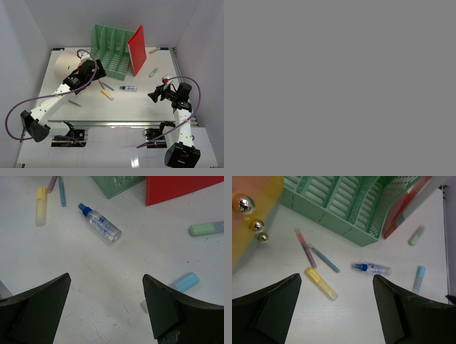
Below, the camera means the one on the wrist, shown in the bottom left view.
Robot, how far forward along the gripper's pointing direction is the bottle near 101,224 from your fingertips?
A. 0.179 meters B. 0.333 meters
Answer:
A. 0.179 meters
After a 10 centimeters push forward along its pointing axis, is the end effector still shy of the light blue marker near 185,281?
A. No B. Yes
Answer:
A. No
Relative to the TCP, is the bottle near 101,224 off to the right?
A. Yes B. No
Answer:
B. No
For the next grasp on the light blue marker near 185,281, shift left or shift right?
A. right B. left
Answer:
A. right
